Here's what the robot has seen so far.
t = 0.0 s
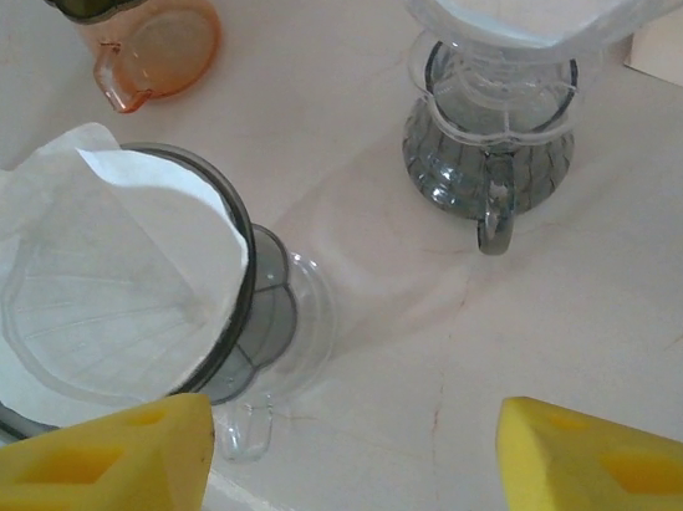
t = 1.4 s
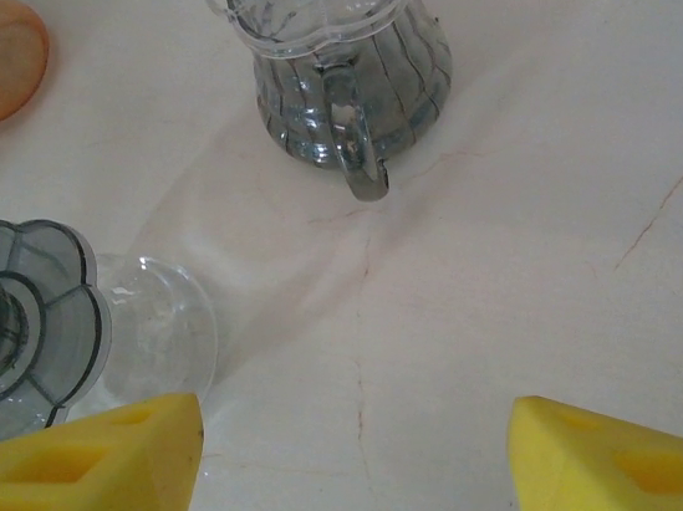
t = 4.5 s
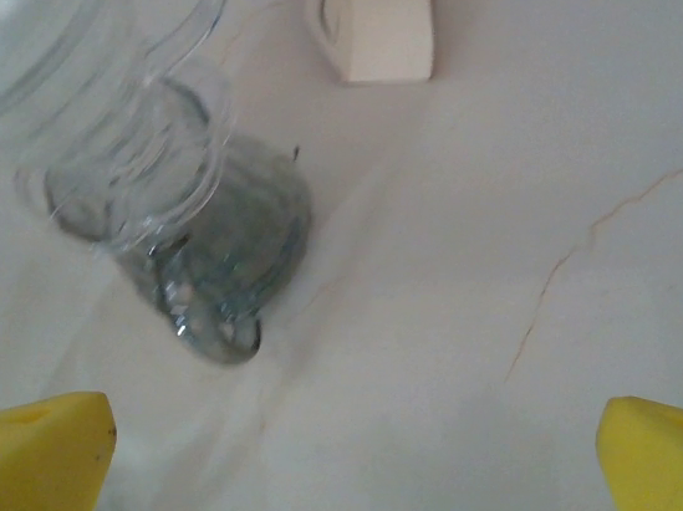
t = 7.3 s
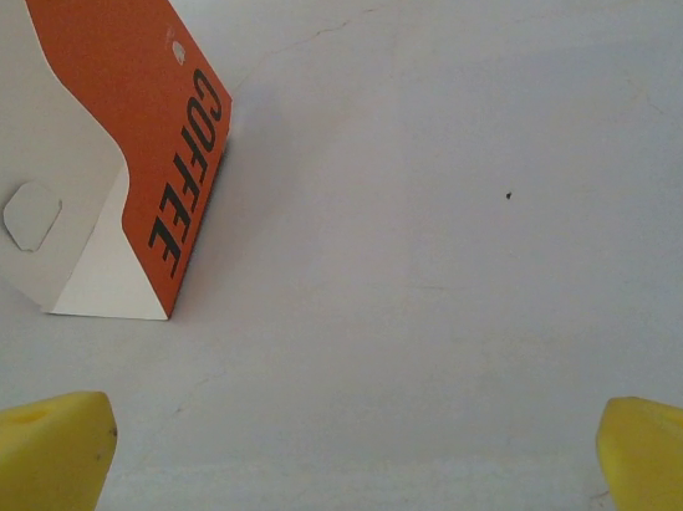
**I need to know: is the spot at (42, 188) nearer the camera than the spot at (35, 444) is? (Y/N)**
N

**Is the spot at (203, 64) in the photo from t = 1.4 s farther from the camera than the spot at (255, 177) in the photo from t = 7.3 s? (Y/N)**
Y

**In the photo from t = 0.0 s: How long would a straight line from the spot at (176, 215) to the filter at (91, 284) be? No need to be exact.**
~5 centimeters

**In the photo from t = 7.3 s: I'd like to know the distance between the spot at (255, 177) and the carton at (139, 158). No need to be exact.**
~7 centimeters

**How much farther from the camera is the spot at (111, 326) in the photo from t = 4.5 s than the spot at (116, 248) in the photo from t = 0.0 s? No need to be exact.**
9 centimeters

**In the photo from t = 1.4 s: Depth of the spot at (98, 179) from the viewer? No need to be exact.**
~32 centimeters

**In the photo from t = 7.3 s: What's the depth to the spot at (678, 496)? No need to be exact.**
~7 centimeters

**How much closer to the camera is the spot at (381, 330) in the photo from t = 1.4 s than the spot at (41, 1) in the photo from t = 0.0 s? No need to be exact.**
20 centimeters

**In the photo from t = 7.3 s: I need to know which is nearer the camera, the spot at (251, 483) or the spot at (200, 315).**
the spot at (251, 483)

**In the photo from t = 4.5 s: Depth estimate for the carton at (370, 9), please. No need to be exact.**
~32 centimeters

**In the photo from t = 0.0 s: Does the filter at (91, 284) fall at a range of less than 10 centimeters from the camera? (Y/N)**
N

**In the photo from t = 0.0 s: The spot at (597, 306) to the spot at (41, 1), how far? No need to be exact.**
~54 centimeters

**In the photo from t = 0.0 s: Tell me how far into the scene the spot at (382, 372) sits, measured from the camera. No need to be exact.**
~32 centimeters

